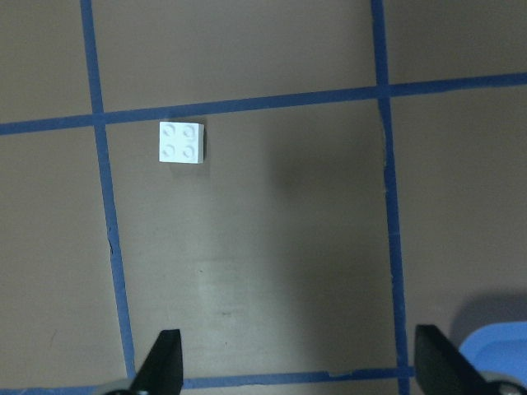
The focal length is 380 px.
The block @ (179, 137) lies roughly 198 mm from the fingertips.
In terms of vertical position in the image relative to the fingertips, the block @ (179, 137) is further up.
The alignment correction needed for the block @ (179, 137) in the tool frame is 82 mm to the left and 89 mm up.
